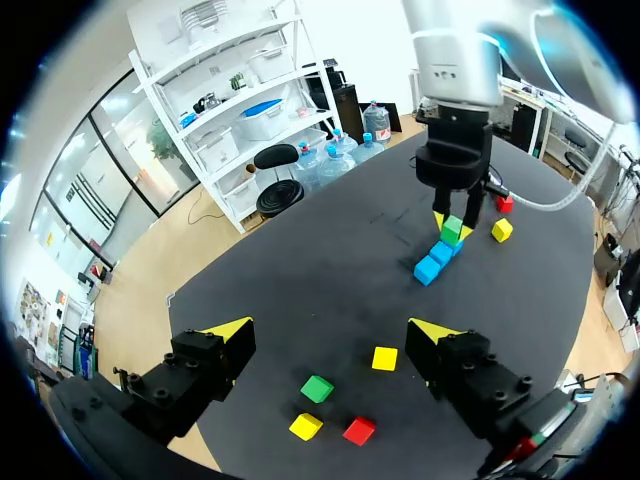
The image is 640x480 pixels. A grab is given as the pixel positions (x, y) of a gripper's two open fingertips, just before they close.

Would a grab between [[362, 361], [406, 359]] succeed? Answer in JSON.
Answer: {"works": true}

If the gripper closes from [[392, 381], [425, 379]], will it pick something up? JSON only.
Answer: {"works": false, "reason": "misses"}

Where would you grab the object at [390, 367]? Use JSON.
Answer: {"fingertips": [[367, 358], [402, 361]]}

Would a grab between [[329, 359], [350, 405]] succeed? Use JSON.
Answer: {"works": false, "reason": "slips"}

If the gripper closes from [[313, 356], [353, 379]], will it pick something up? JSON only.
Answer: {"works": false, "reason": "misses"}

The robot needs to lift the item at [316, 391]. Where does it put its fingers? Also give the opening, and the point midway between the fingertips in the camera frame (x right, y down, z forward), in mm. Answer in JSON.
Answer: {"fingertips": [[306, 378], [334, 399]], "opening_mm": 53, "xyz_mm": [-14, 205, 247]}

